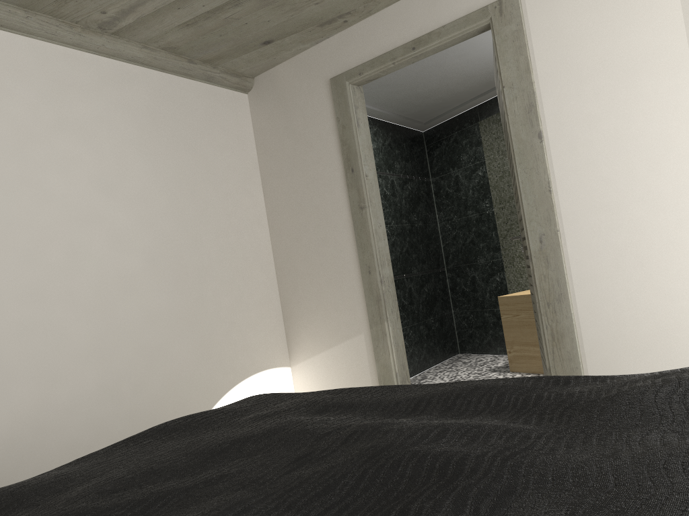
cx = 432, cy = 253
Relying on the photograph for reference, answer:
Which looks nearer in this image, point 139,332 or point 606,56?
point 606,56

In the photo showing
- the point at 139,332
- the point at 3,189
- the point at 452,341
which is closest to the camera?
the point at 3,189

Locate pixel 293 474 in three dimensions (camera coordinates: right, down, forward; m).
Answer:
(-0.25, 0.39, 1.04)

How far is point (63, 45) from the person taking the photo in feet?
11.0

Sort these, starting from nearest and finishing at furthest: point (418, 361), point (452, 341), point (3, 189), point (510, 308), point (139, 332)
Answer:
1. point (3, 189)
2. point (139, 332)
3. point (510, 308)
4. point (418, 361)
5. point (452, 341)

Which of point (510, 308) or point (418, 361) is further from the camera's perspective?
point (418, 361)

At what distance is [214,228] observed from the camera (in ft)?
13.5

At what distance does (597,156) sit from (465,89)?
3134 mm

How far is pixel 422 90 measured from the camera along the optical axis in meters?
5.73

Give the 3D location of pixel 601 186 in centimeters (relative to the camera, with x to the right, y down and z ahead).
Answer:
(88, -35, 305)

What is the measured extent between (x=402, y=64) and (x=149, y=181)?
1761mm

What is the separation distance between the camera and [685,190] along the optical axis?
287 cm

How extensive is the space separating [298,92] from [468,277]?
3360mm

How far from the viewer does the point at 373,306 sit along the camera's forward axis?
13.1 ft

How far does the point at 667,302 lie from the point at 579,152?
34.9 inches

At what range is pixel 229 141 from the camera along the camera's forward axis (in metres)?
4.38

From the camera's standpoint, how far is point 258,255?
4465mm

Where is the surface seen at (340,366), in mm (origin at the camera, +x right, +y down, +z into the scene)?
(-665, 817, 4250)

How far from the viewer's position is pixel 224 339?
13.3 feet

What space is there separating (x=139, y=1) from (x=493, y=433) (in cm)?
319

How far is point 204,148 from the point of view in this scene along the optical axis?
416 centimetres

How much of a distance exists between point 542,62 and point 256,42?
198 cm

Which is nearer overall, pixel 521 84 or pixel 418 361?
pixel 521 84
